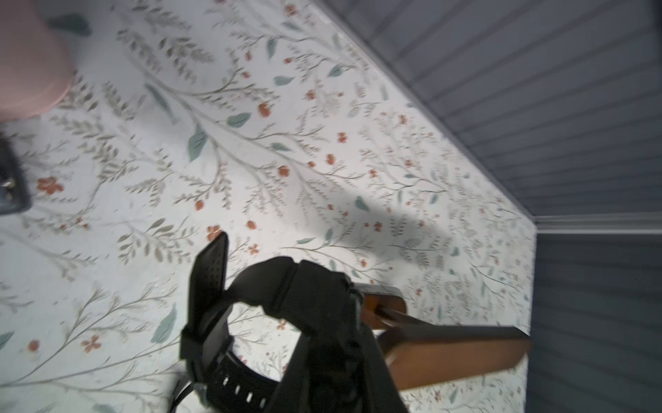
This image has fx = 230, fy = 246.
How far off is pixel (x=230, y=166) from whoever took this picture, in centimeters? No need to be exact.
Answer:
Its depth is about 26 cm.
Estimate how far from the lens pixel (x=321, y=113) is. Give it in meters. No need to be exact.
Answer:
I'd estimate 0.33 m.
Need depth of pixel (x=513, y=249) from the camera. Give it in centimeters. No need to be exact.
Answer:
The depth is 61 cm.
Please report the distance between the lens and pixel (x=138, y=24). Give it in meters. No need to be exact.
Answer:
Somewhere near 0.23 m.
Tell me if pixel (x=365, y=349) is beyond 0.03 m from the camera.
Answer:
yes
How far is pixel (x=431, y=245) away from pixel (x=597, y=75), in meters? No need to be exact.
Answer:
approx 0.33 m
